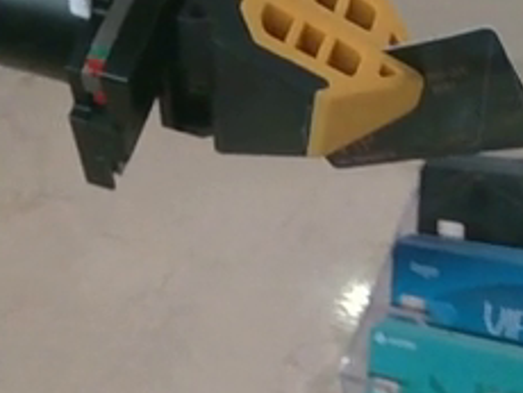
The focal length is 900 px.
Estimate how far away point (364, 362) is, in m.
0.388
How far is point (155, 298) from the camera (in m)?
0.527
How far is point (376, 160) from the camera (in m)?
0.307
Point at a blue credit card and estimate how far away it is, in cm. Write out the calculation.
Position in the image: (494, 291)
Endpoints: (491, 337), (504, 249)
Size in pixels = √((504 - 491)² + (337 - 249)²) = 89 px
True size ≈ 3.5 cm
Depth = focal length × true size / size in pixels = 900 × 3.5 / 89 = 35.4 cm
